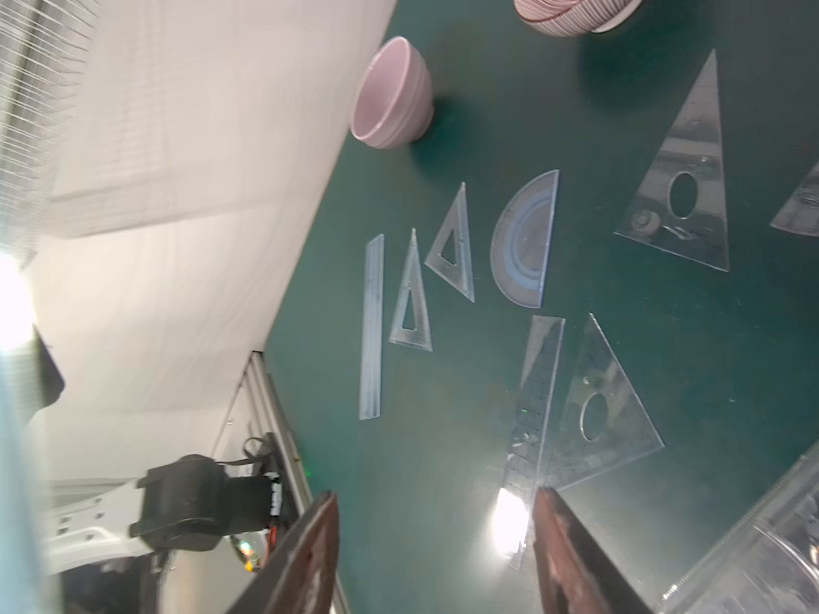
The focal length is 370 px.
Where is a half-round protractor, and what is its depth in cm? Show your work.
Position in the image: (521, 240)
Edges: (512, 300), (530, 181)
Size in pixels = √((530 − 512)² + (300 − 181)²) = 120 px
Real size ≈ 9.7 cm
Distance from the camera = focal length × real size / size in pixels = 370 × 9.7 / 120 = 29.9 cm
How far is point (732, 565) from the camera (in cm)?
16.9
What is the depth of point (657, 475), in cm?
19.9
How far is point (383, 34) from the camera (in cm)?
62.2
